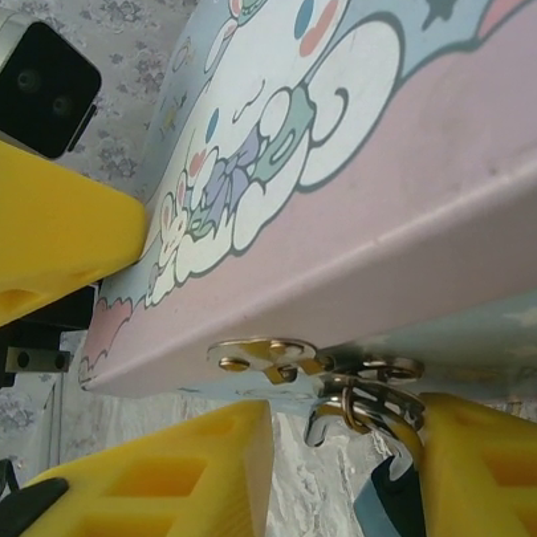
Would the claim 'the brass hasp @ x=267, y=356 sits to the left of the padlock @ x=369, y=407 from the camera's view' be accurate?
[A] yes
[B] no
[A]
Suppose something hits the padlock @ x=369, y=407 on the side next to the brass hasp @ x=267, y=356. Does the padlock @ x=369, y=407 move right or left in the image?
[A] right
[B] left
[A]
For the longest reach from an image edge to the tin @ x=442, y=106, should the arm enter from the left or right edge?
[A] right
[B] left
[B]
